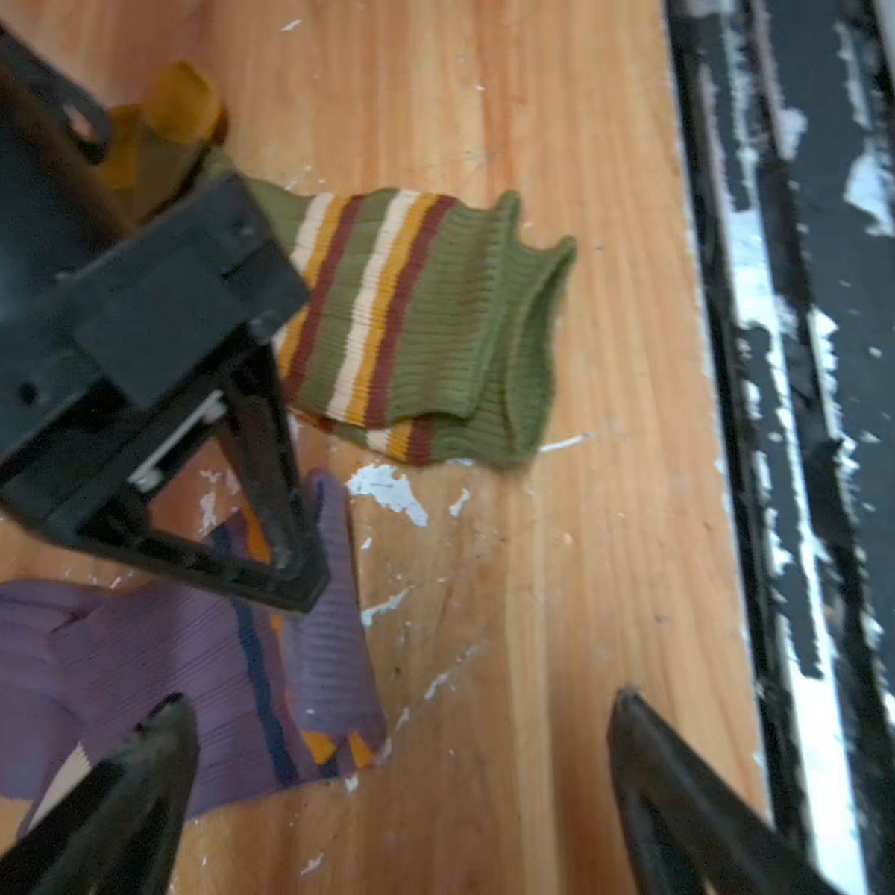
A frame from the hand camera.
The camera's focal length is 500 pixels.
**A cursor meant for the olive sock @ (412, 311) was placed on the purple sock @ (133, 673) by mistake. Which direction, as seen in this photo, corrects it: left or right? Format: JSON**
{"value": "right"}

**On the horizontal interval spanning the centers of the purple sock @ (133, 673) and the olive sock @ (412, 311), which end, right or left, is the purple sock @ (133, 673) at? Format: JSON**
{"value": "left"}

